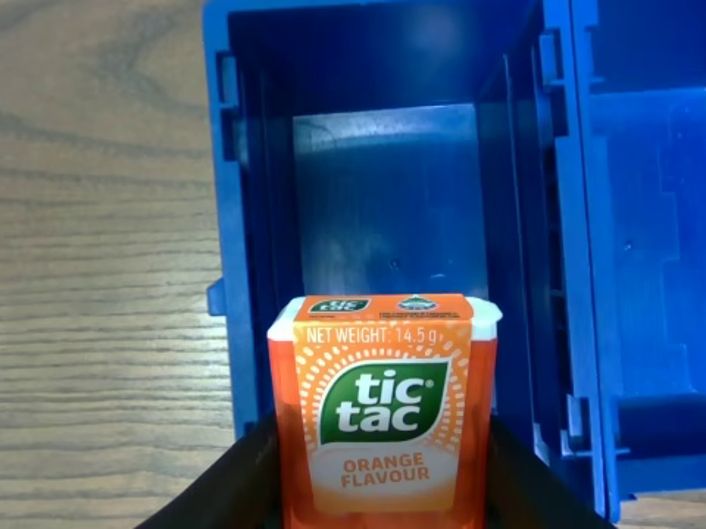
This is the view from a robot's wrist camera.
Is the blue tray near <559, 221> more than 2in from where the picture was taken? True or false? true
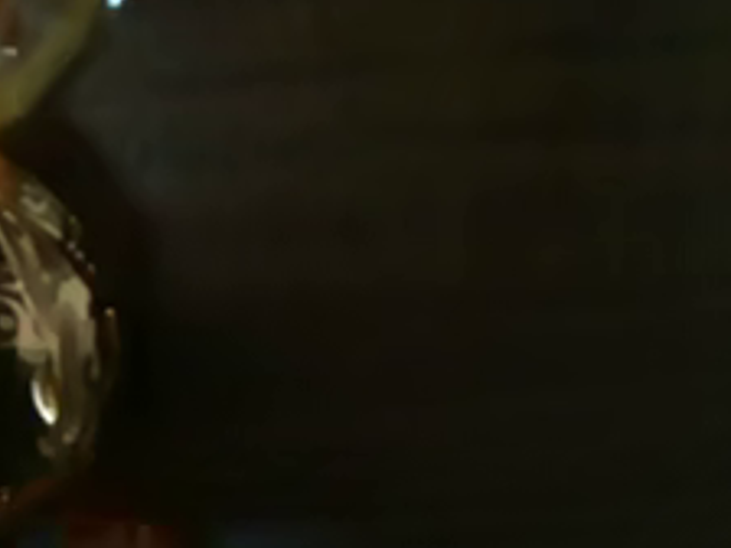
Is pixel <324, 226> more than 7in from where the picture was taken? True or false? false
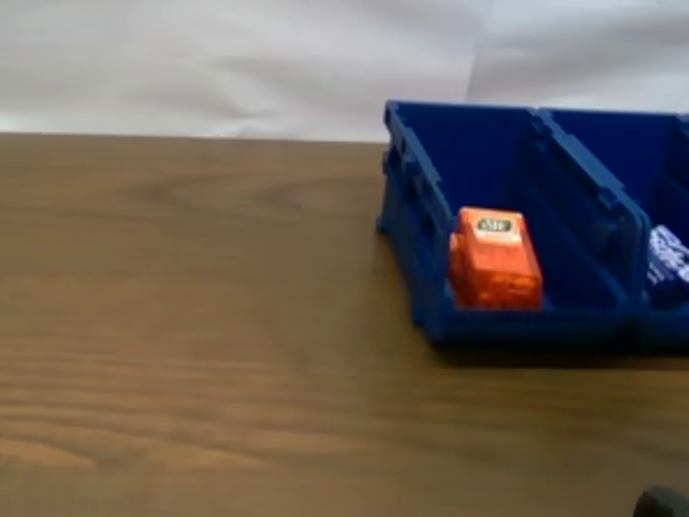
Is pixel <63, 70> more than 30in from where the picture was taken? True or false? false
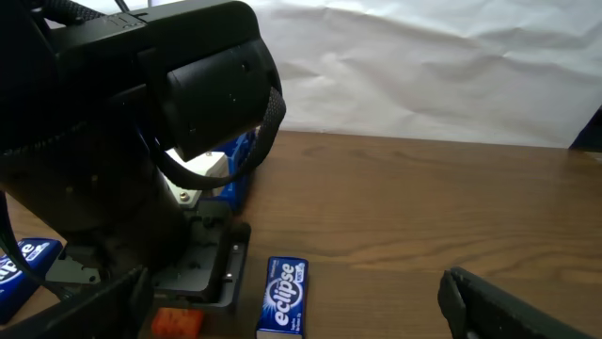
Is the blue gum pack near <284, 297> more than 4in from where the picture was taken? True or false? true
